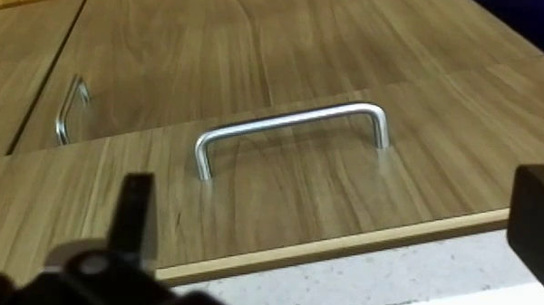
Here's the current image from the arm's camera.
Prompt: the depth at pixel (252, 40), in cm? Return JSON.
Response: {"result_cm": 69.4}

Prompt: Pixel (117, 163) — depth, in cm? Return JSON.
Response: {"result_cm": 42.6}

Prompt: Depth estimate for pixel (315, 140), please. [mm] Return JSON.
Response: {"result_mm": 411}

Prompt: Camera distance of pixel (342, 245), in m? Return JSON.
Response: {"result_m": 0.325}

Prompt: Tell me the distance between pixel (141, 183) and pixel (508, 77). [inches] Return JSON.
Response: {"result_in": 13.8}

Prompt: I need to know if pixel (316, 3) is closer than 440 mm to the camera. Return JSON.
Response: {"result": false}

